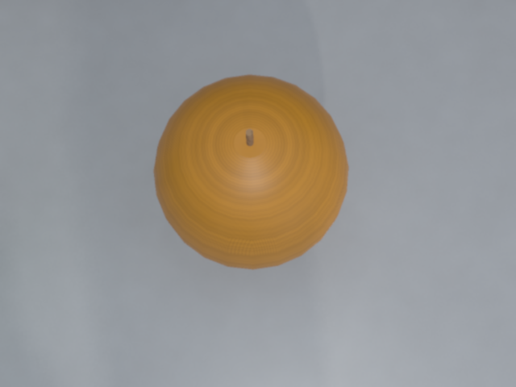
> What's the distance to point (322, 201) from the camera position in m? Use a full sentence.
As far as I can tell, point (322, 201) is 0.225 m from the camera.
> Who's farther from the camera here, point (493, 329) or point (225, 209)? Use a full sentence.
Between point (225, 209) and point (493, 329), the one that lies farther from the camera is point (493, 329).
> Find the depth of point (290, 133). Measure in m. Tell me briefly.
Along the camera's viewing axis, point (290, 133) is 0.219 m out.
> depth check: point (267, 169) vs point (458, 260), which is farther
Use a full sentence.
Comparing point (267, 169) with point (458, 260), the object at greater depth is point (458, 260).
